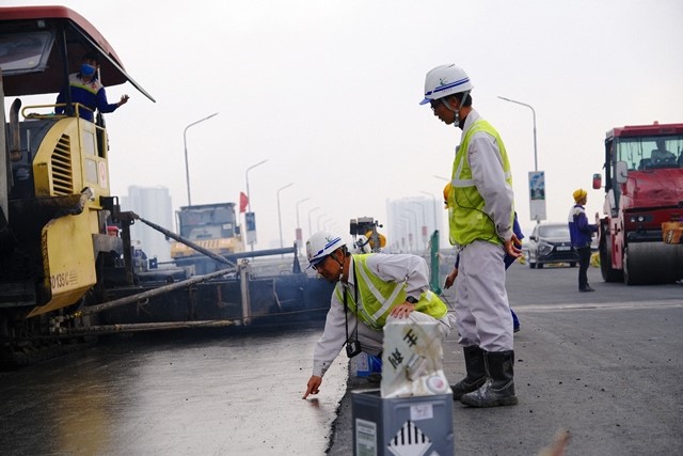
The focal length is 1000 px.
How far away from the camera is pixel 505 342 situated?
19.7 ft

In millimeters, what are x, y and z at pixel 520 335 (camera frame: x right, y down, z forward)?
(1833, 1106, 10281)

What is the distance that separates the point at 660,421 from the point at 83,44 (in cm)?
745

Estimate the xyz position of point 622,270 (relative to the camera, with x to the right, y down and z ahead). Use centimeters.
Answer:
(566, 86, 2017)

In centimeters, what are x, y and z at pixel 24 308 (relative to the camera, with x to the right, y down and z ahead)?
(-301, 76, 949)

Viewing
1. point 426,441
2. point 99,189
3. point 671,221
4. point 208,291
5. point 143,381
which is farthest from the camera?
point 671,221

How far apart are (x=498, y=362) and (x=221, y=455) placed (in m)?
1.77

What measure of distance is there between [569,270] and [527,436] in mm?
24369

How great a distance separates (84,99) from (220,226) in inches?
1298

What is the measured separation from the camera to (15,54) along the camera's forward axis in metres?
9.74

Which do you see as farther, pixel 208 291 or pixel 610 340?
pixel 208 291

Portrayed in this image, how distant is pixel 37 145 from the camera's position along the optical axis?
372 inches

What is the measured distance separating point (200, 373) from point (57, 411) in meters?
2.00

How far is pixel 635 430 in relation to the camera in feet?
17.1

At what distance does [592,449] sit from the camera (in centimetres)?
484

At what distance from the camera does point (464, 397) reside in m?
6.12

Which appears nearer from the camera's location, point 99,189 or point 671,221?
point 99,189

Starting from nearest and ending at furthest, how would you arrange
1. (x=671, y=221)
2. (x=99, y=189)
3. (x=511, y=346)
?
(x=511, y=346) → (x=99, y=189) → (x=671, y=221)

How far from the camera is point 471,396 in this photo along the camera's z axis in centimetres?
611

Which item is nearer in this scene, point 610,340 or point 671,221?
point 610,340

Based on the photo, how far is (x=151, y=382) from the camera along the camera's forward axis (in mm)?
8555

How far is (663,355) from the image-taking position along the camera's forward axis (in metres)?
8.12

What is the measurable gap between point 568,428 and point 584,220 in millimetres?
12341
